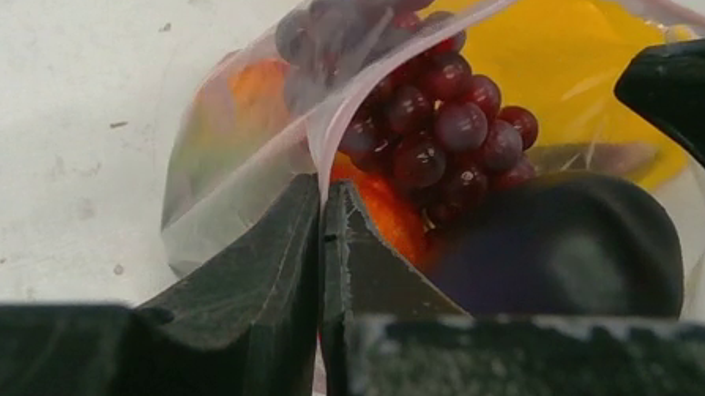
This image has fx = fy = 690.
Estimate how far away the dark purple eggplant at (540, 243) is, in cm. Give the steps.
Actual size: about 7.8 cm
Edges: (434, 242), (679, 245)
Size in pixels = sqrt((679 - 434)^2 + (245 - 242)^2) = 245 px
Distance = focal length * actual size / size in pixels = 690 * 7.8 / 245 = 22.0 cm
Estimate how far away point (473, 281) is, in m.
0.217
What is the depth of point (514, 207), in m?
0.223
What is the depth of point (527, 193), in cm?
22.7
